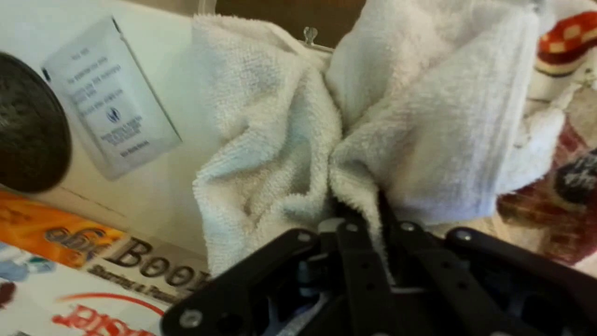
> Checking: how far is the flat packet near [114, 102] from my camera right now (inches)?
approx. 8.0 inches
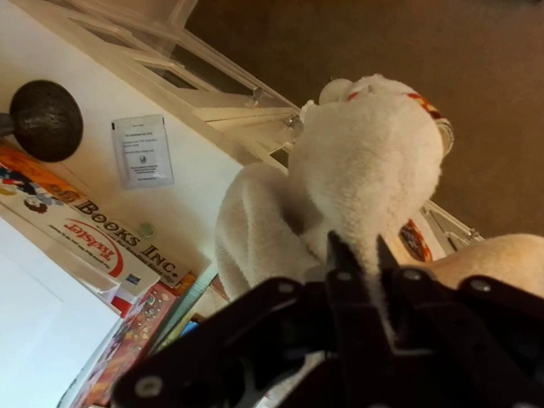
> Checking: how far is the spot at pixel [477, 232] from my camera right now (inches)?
approx. 55.7 inches
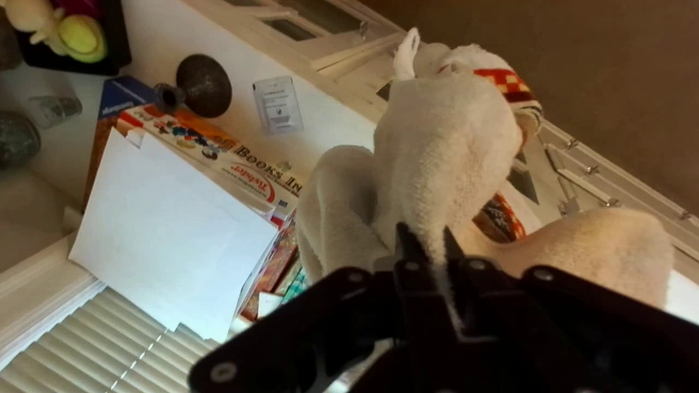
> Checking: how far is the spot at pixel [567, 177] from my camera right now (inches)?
approx. 37.9 inches
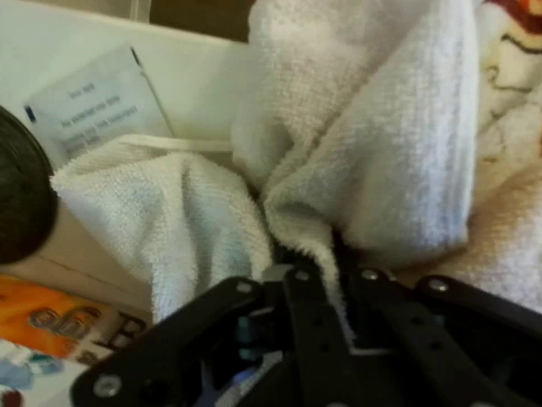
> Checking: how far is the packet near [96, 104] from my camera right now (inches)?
approx. 7.0 inches
